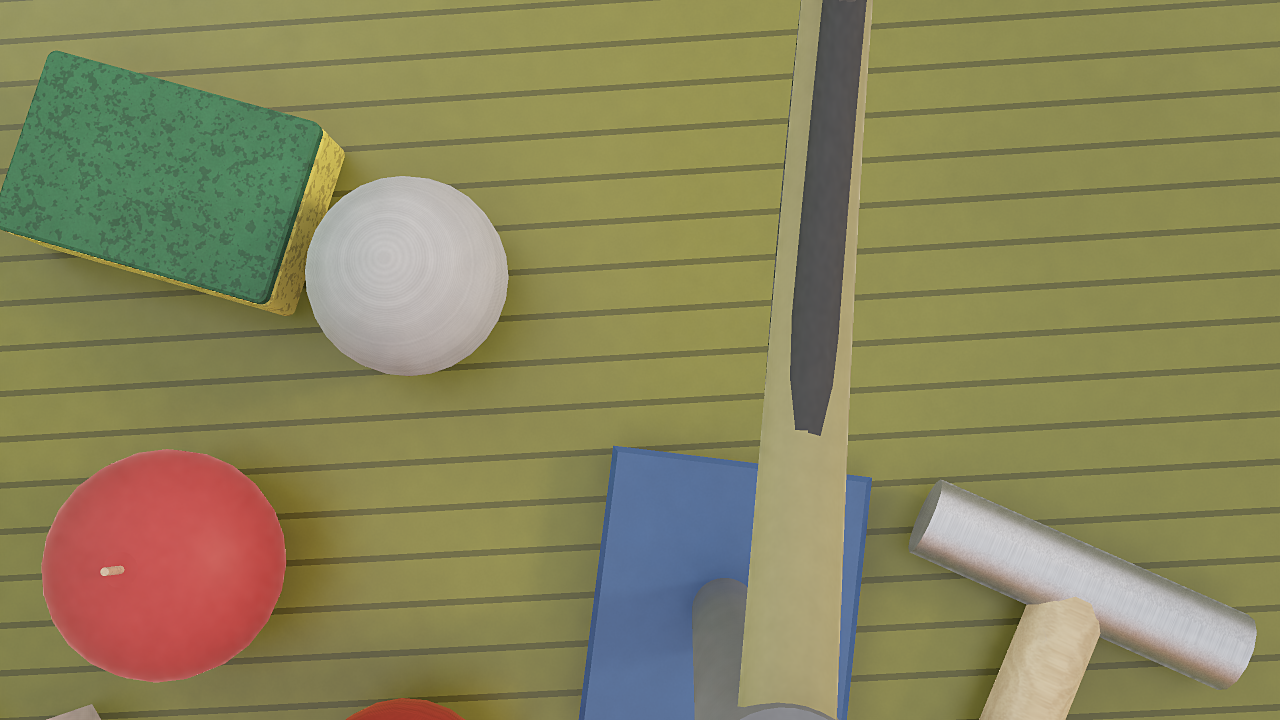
Question: What distance separates the sponge at (170, 182) from the camera in cm? Tell me briefly.
Answer: The z-distance from the camera to the sponge at (170, 182) is 42.8 cm.

Question: Guess how far the hammer at (1073, 605) is from the lens. [cm] Tell me briefly.
Answer: In camera coordinates, the hammer at (1073, 605) has a depth of 41.0 cm.

Question: Does the gap between the lens and the ball at (406, 275) exceed 20 cm? Yes or no?
Answer: yes

